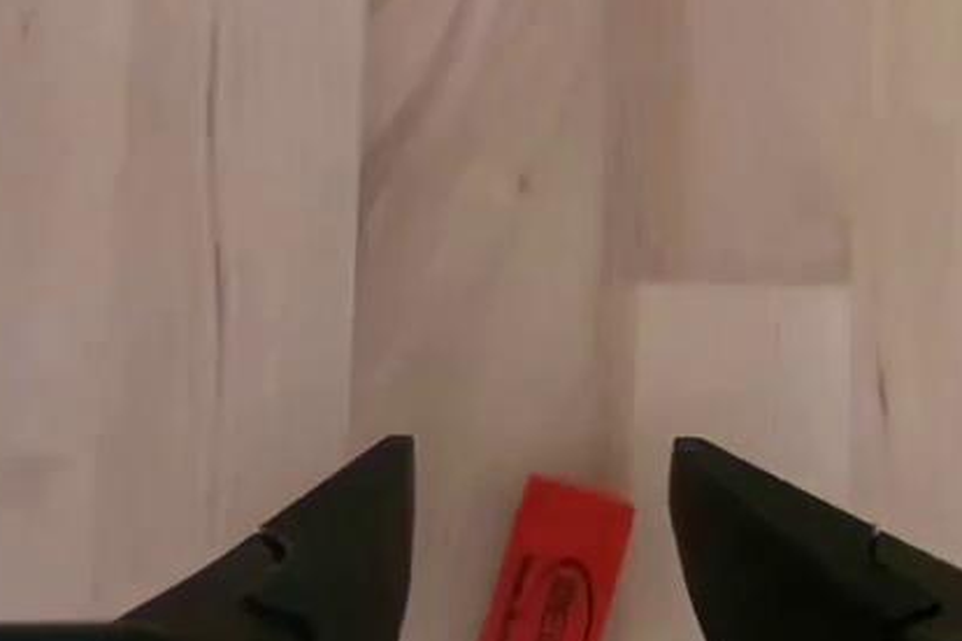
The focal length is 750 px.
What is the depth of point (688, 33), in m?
0.14
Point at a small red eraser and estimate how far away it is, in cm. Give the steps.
Location: (544, 609)
Edges: (491, 606), (601, 636)
Span in the image = sqrt((601 - 491)^2 + (636 - 606)^2) = 114 px
True span ≈ 1.9 cm
Distance = focal length * true span / span in the image = 750 * 1.9 / 114 = 12.5 cm
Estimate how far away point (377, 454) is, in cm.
9.8
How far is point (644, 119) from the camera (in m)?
0.14
